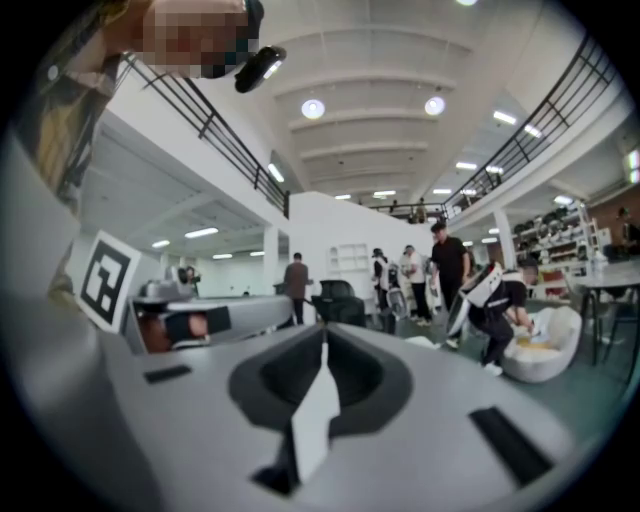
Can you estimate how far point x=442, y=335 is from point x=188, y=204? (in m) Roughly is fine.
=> 4.86m.
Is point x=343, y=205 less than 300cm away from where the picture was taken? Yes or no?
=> No.
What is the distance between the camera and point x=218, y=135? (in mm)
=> 1821mm.
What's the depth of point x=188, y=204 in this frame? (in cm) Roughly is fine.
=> 210cm.
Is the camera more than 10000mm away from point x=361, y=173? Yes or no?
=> No.
